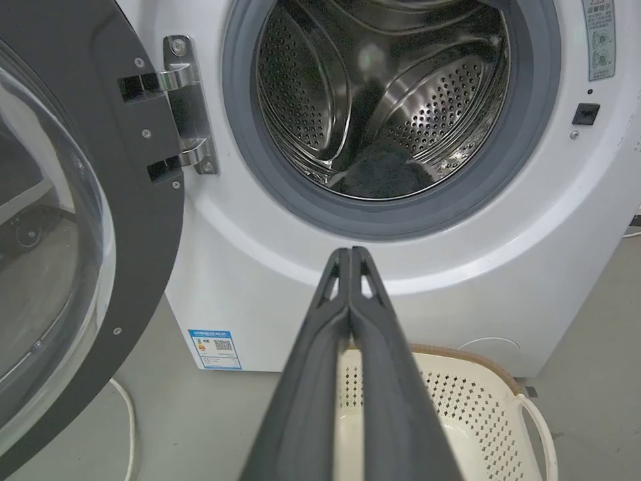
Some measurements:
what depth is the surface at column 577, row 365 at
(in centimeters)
58.9 cm.
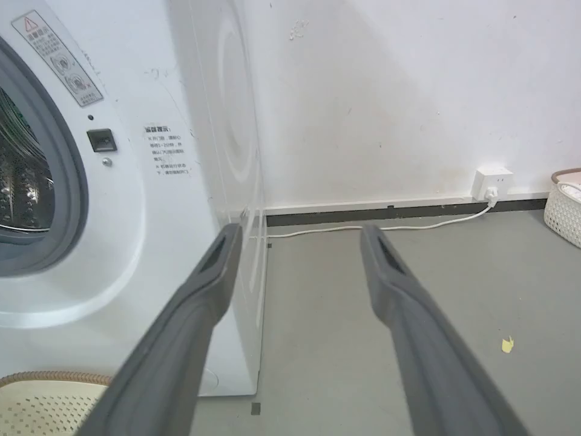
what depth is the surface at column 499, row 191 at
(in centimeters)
87.0 cm.
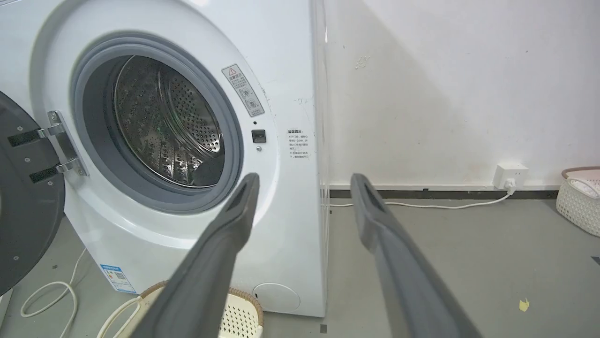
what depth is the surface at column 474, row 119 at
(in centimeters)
78.9 cm.
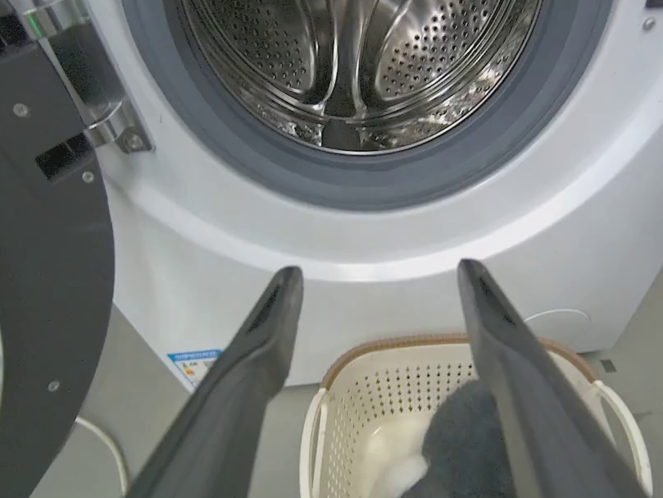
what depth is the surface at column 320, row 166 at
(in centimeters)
39.9 cm.
